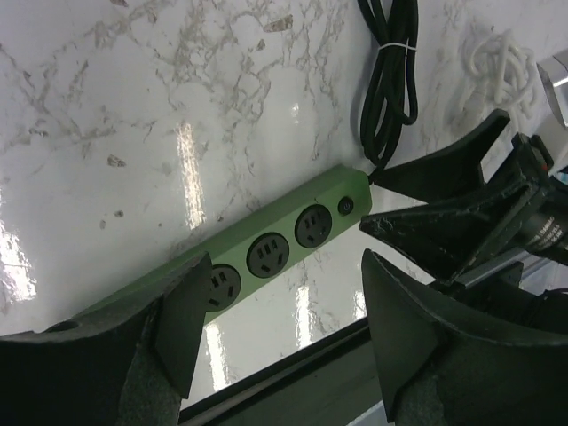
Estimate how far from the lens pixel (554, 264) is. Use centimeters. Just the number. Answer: 73.1
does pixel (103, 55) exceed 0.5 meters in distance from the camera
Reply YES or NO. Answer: NO
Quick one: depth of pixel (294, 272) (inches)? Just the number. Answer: 12.7
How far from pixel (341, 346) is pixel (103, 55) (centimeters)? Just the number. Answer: 35.9
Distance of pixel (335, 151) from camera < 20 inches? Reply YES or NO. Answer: YES
